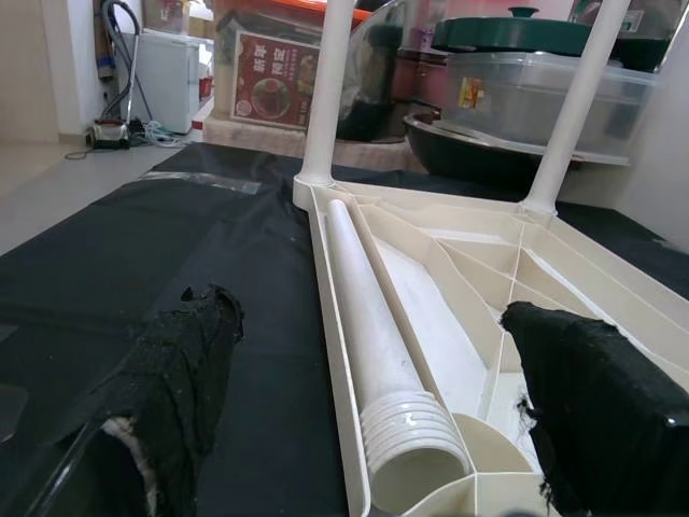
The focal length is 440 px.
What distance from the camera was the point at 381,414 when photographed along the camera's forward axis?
194 mm

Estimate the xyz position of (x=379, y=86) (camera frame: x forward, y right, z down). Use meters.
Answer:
(1.051, 0.078, -0.411)

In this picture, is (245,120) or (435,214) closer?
(435,214)

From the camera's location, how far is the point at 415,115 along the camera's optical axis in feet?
3.162

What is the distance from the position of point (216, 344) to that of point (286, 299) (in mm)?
275

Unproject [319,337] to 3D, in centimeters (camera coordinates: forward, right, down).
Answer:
(31.8, -2.0, 5.9)

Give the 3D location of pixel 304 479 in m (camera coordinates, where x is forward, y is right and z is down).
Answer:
(0.214, -0.021, 0.110)

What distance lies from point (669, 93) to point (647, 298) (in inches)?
20.71

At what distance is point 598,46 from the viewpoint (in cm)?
53.6

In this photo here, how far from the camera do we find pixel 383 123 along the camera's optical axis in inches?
43.11

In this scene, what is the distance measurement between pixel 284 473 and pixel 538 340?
17.0 centimetres

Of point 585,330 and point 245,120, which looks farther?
point 245,120

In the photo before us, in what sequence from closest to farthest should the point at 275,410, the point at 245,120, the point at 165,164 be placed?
the point at 275,410 → the point at 165,164 → the point at 245,120

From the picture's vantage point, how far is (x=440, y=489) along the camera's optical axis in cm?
14.8

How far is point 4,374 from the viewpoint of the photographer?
24.5cm

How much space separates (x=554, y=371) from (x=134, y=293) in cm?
32.4

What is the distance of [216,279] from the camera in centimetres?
37.0

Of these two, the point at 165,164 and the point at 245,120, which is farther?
the point at 245,120

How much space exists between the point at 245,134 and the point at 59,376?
830 mm

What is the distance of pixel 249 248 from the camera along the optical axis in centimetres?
43.3

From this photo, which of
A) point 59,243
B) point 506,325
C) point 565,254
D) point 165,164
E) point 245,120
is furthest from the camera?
point 245,120

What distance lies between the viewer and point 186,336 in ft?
0.249

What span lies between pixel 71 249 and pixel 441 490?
0.368m
